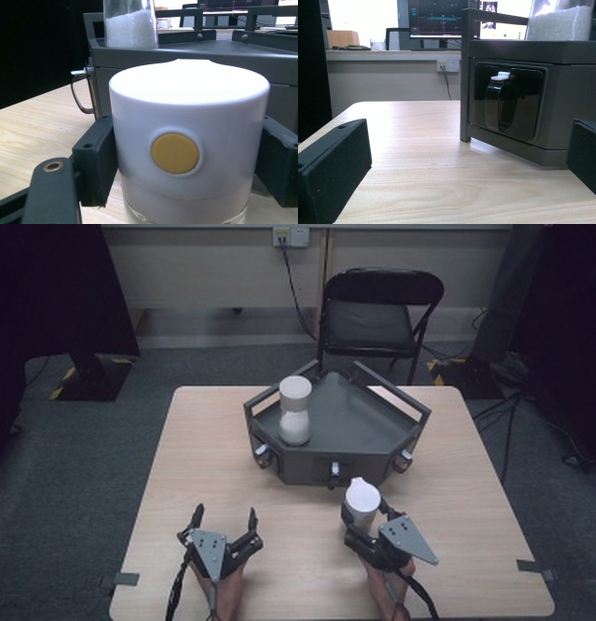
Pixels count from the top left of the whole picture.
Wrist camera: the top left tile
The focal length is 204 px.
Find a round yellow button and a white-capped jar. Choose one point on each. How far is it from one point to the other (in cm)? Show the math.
Round yellow button: at (175, 154), depth ≈ 6.3 cm
White-capped jar: at (200, 106), depth ≈ 5.7 cm
Difference across the image ≈ 1.6 cm
Depth difference = 6.3 − 5.7 = 0.6 cm
Distance = √(difference across the image² + depth difference²) = √(1.6² + 0.6²) = 1.7 cm
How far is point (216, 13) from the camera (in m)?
1.72
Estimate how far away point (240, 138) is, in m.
0.07
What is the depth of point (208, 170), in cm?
6.5
